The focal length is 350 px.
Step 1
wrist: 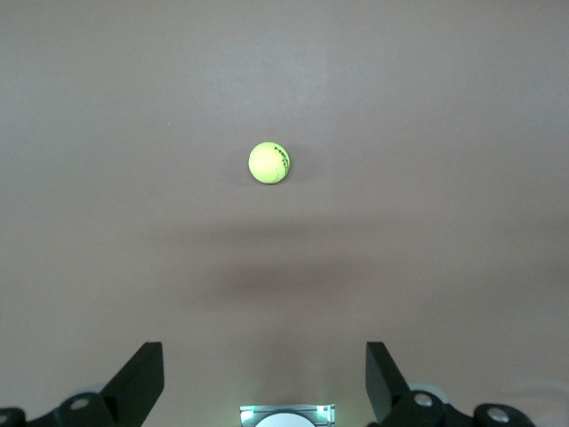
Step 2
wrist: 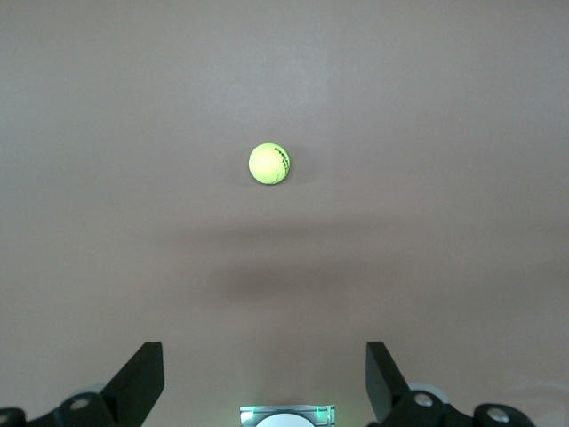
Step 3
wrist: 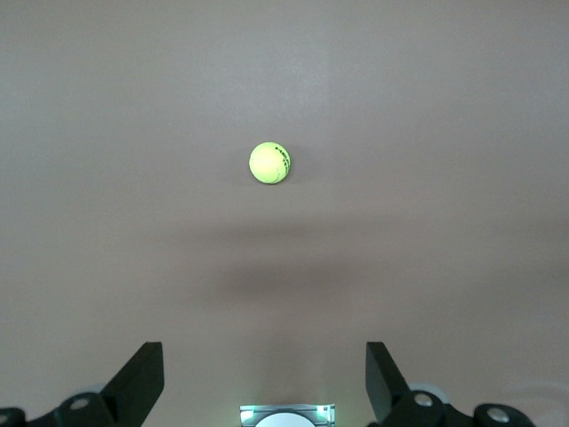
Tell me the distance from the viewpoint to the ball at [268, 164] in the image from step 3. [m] About 0.536 m.
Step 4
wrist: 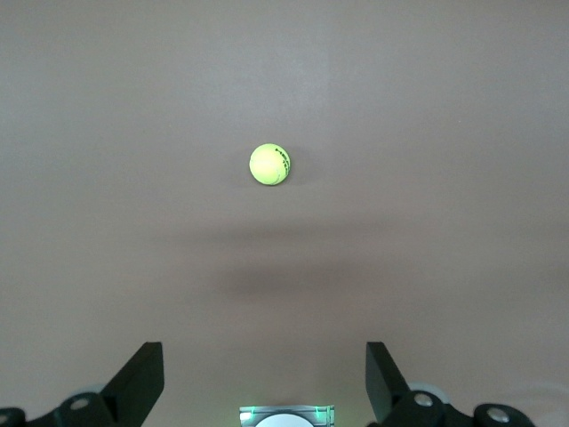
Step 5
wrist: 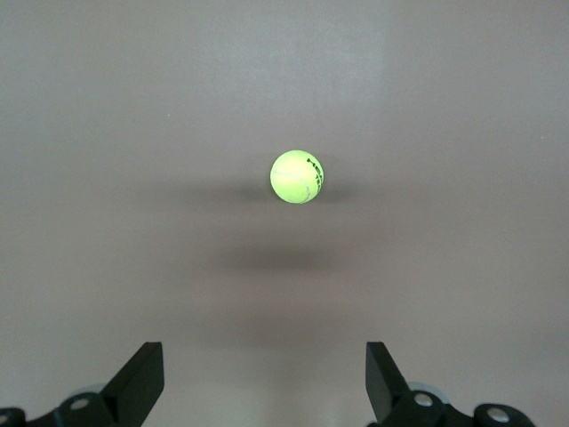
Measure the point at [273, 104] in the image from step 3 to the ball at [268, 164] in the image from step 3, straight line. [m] About 0.107 m.
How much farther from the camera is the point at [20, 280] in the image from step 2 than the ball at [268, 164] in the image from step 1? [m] 0.097 m.
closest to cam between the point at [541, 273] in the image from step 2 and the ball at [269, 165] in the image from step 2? The ball at [269, 165] in the image from step 2.
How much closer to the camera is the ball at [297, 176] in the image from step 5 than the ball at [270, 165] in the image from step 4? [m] 0.132 m.
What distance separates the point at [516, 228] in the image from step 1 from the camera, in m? About 0.611 m.
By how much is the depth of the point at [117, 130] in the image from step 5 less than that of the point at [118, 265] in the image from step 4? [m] 0.186 m.
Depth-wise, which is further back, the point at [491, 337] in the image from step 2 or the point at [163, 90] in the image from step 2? The point at [491, 337] in the image from step 2.
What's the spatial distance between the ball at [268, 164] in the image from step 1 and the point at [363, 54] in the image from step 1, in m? About 0.233 m.
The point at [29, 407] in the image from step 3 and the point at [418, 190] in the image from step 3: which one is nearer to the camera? The point at [418, 190] in the image from step 3.
